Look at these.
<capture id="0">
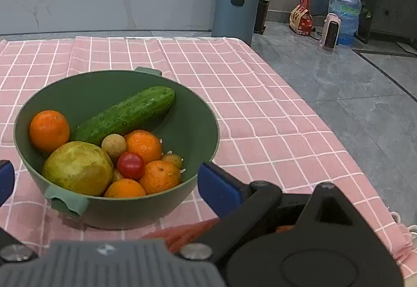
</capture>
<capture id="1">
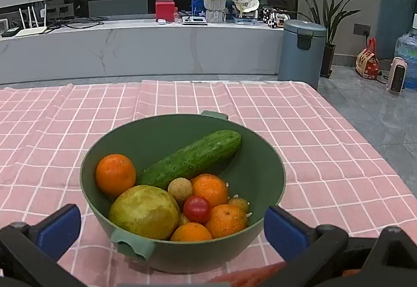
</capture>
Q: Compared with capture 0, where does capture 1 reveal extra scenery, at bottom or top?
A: top
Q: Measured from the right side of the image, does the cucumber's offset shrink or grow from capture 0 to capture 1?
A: shrink
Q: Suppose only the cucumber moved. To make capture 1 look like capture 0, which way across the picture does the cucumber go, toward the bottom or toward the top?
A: toward the top
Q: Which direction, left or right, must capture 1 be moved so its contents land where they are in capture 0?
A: left
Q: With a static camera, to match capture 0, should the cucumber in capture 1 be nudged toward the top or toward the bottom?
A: toward the top
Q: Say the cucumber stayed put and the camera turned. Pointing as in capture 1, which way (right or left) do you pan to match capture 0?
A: right
